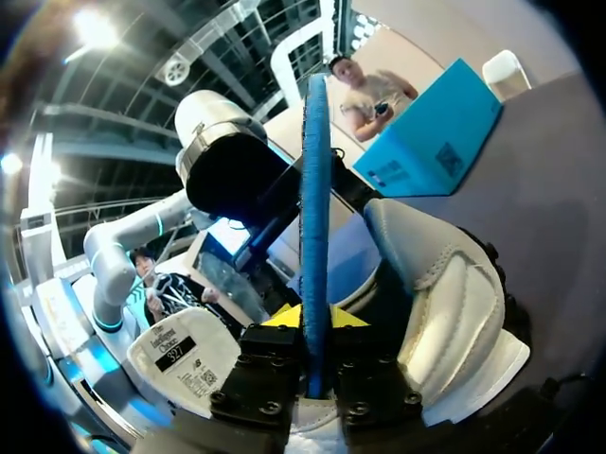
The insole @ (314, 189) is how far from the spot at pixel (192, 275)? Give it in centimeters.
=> 296.3cm
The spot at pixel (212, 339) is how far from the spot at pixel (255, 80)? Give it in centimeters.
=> 600.4cm
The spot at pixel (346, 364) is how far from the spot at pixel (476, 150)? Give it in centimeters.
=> 36.9cm
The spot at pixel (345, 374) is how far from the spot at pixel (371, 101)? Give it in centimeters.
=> 138.3cm
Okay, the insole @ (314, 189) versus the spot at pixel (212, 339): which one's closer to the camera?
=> The insole @ (314, 189)
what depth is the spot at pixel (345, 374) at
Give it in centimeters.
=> 5.9cm
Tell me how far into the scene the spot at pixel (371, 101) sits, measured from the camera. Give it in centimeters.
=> 105.1cm
